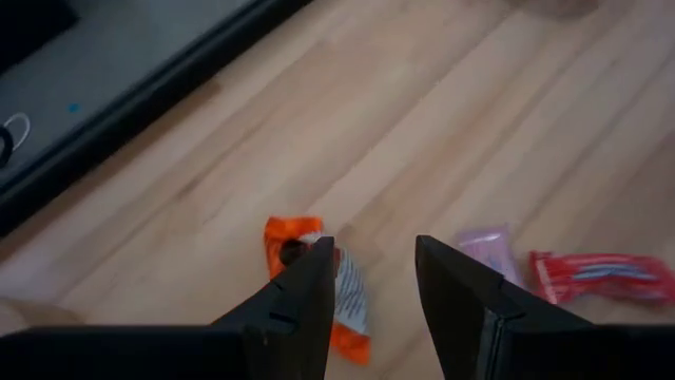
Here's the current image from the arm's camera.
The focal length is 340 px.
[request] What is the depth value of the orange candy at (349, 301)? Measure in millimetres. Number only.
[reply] 157
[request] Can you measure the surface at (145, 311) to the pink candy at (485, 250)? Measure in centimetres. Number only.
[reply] 17.8
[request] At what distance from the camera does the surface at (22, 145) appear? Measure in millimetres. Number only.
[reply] 1447
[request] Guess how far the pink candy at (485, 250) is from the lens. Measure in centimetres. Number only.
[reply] 16.2
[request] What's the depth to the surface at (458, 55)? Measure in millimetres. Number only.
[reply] 228
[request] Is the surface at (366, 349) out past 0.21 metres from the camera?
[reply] no
